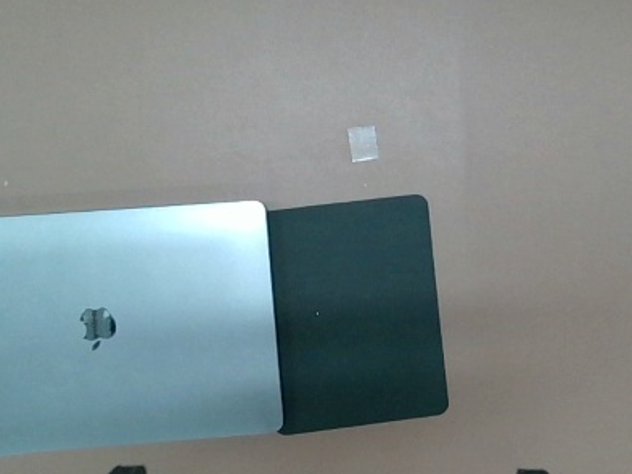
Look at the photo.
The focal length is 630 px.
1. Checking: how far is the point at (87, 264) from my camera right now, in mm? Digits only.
558
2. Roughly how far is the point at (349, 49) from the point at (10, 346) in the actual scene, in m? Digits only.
0.395
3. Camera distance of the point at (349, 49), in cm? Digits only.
55.5
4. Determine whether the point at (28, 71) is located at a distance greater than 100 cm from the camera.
nope
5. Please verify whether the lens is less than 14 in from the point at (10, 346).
nope
